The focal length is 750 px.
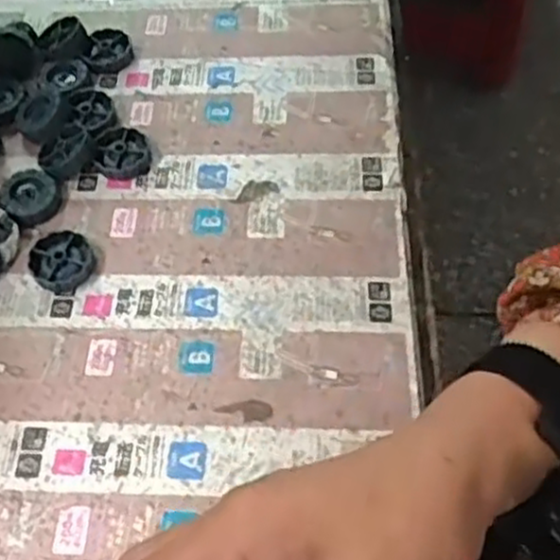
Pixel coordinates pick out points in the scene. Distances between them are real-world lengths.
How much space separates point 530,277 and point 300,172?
0.201m

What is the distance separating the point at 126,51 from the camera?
54.6 cm

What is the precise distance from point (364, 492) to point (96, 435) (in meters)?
0.200

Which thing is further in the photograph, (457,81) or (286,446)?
(457,81)

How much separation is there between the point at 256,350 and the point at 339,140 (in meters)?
0.161

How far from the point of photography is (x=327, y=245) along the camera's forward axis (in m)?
0.468

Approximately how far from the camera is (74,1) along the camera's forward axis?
59.1 centimetres

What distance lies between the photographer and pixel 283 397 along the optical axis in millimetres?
419

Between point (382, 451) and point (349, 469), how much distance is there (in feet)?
0.045

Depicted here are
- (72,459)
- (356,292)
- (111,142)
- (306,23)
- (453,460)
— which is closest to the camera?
(453,460)

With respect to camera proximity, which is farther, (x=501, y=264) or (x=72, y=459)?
(x=501, y=264)

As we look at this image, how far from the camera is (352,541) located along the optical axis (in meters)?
0.246

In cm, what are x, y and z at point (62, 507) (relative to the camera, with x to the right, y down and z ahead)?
(-11.2, 11.7, 39.0)

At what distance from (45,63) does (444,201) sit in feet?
2.669

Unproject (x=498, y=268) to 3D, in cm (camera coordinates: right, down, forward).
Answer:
(35.0, -2.0, 122.3)

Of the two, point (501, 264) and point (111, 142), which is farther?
point (501, 264)

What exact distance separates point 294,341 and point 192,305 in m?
0.065

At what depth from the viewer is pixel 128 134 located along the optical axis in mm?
503

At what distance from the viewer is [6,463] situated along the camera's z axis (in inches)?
15.84

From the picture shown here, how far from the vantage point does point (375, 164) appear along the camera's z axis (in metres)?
0.496

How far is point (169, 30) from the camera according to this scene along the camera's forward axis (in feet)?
1.862

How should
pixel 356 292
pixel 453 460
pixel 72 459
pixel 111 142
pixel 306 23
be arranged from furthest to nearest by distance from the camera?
pixel 306 23
pixel 111 142
pixel 356 292
pixel 72 459
pixel 453 460

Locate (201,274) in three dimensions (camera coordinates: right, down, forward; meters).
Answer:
(-0.048, -0.003, 0.460)
